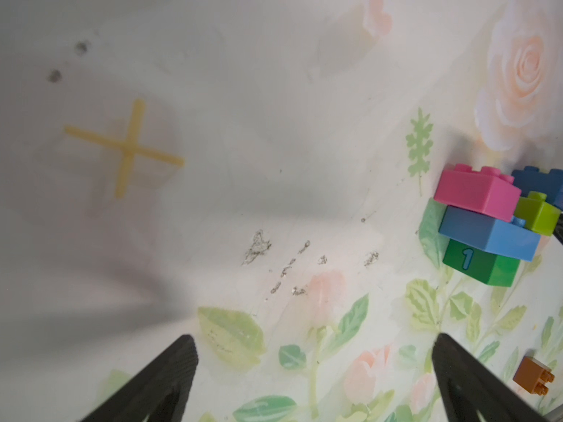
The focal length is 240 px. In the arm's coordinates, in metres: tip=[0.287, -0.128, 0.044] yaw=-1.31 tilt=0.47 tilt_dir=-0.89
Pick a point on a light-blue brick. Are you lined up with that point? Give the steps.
Light-blue brick: at (488, 235)
Where the gripper would land: (287, 295)
Gap right in the image ≈ 0.114 m
Gap up in the image ≈ 0.022 m
Image right, in the arm's axes = (cos(yaw), sin(yaw)) = (cos(-1.31), sin(-1.31)) = (0.258, -0.966)
Image up, in the arm's axes = (-sin(yaw), cos(yaw)) = (0.966, 0.258)
Move = gap right × image right + gap up × image up = 0.114 × (0.258, -0.966) + 0.022 × (0.966, 0.258) = (0.051, -0.104) m
New position = tip + move = (0.287, -0.128) + (0.051, -0.104) = (0.338, -0.232) m
Distance to move = √(0.051² + (-0.104)²) = 0.116 m
Lined up (within 0.02 m)? 0.116 ≥ 0.02, so no
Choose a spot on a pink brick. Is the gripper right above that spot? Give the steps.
Pink brick: at (477, 192)
Where the gripper would land: (287, 295)
Gap right in the image ≈ 0.106 m
Gap up in the image ≈ 0.046 m
Image right, in the arm's axes = (cos(yaw), sin(yaw)) = (cos(-1.31), sin(-1.31)) = (0.258, -0.966)
Image up, in the arm's axes = (-sin(yaw), cos(yaw)) = (0.966, 0.258)
Move = gap right × image right + gap up × image up = 0.106 × (0.258, -0.966) + 0.046 × (0.966, 0.258) = (0.072, -0.091) m
New position = tip + move = (0.287, -0.128) + (0.072, -0.091) = (0.359, -0.219) m
Distance to move = √(0.072² + (-0.091)²) = 0.116 m
Lined up (within 0.02 m)? 0.116 ≥ 0.02, so no
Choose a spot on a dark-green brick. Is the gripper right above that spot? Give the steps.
Dark-green brick: at (482, 264)
Where the gripper would land: (287, 295)
Gap right in the image ≈ 0.123 m
Gap up in the image ≈ 0.000 m
Image right, in the arm's axes = (cos(yaw), sin(yaw)) = (cos(-1.31), sin(-1.31)) = (0.258, -0.966)
Image up, in the arm's axes = (-sin(yaw), cos(yaw)) = (0.966, 0.258)
Move = gap right × image right + gap up × image up = 0.123 × (0.258, -0.966) + 0.000 × (0.966, 0.258) = (0.032, -0.119) m
New position = tip + move = (0.287, -0.128) + (0.032, -0.119) = (0.319, -0.247) m
Distance to move = √(0.032² + (-0.119)²) = 0.123 m
Lined up (within 0.02 m)? 0.123 ≥ 0.02, so no
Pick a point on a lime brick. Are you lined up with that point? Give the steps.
Lime brick: at (536, 214)
Where the gripper would land: (287, 295)
Gap right in the image ≈ 0.161 m
Gap up in the image ≈ 0.028 m
Image right, in the arm's axes = (cos(yaw), sin(yaw)) = (cos(-1.31), sin(-1.31)) = (0.258, -0.966)
Image up, in the arm's axes = (-sin(yaw), cos(yaw)) = (0.966, 0.258)
Move = gap right × image right + gap up × image up = 0.161 × (0.258, -0.966) + 0.028 × (0.966, 0.258) = (0.069, -0.148) m
New position = tip + move = (0.287, -0.128) + (0.069, -0.148) = (0.356, -0.276) m
Distance to move = √(0.069² + (-0.148)²) = 0.163 m
Lined up (within 0.02 m)? 0.163 ≥ 0.02, so no
